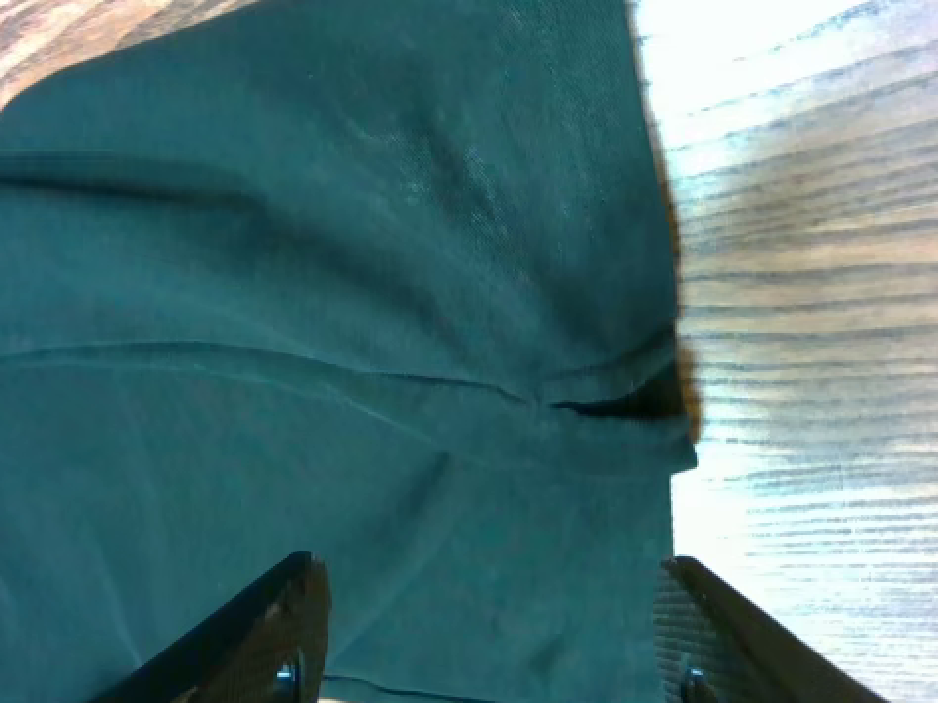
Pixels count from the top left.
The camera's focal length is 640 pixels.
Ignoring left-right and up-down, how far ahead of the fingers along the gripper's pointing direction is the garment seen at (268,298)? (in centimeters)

12.9

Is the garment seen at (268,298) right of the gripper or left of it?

left

